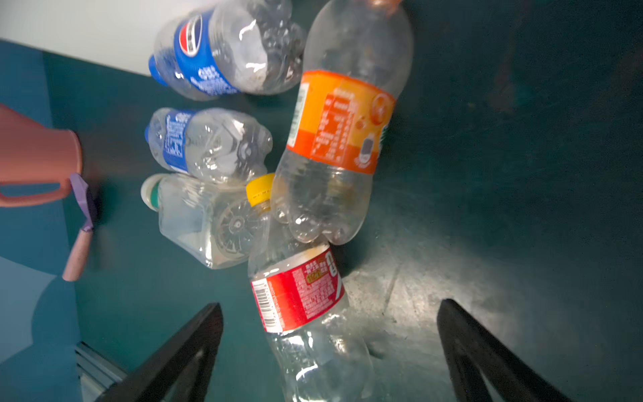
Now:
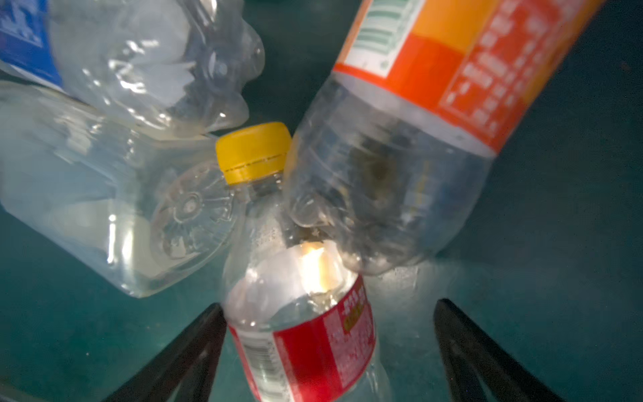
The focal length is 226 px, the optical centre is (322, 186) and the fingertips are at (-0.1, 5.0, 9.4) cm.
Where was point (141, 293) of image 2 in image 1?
[213, 271]
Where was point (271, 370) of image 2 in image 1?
[267, 303]
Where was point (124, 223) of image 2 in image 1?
[207, 233]
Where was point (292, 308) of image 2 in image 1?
[276, 266]
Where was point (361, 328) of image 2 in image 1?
[321, 286]
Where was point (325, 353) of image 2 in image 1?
[294, 292]
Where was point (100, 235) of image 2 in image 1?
[198, 241]
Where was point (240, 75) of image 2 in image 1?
[258, 152]
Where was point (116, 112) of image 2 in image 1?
[206, 179]
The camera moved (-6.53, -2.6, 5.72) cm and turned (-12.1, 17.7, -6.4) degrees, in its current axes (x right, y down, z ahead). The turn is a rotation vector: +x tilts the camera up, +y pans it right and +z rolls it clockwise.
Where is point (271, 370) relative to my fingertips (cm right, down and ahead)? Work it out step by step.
Match in image 1: (267, 303)
Lens distortion: small
With the camera's turn undone = (267, 303) rotated by (12.1, -17.7, 6.4) degrees = (181, 248)
Parallax in y = 248 - 370 = -122 px
Pixels from centre = 248 - 186 = 62 px
Depth = (focal length * move down - pixels from centre * move ahead) / parallax = (226 * (-2.6) - 62 * 5.72) / (-122) = (-587.6 - 354.64) / (-122) = -942.24 / (-122) = 7.7 cm
Right of the camera: about -1.7 cm
Down from the camera: about 5.9 cm
Offset = (right, down, depth) - fingertips = (-1.7, 5.9, 7.7) - (-0.1, 5.0, 9.4) = (-1.6, 0.9, -1.7) cm
Between the fingers? yes
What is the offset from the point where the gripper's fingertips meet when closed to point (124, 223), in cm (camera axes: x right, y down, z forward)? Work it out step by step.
Match in image 1: (207, 233)
Lens distortion: small, but non-square pixels can throw off triangulation
Depth by eye: about 7.7 cm
Right of the camera = (x - centre x) * depth / focal length = (124 - 322) * 7.7 / 226 = -6.7 cm
Down from the camera = (y - centre y) * depth / focal length = (223 - 186) * 7.7 / 226 = 1.3 cm
Offset = (right, down, depth) - fingertips = (-6.7, 1.3, 7.7) - (-0.1, 5.0, 9.4) = (-6.6, -3.7, -1.7) cm
Between the fingers? no
